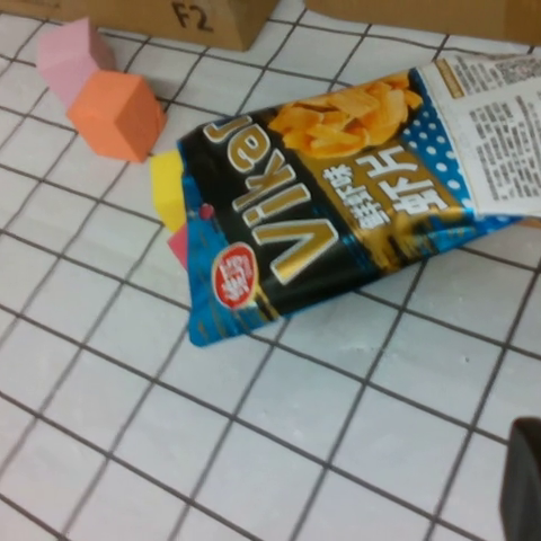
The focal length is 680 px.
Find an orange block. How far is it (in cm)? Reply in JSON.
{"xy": [117, 113], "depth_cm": 36.8}
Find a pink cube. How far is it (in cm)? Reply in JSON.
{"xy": [74, 51], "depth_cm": 39.9}
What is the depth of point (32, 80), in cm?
45.0
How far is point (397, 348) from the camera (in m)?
0.301
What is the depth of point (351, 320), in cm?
31.3
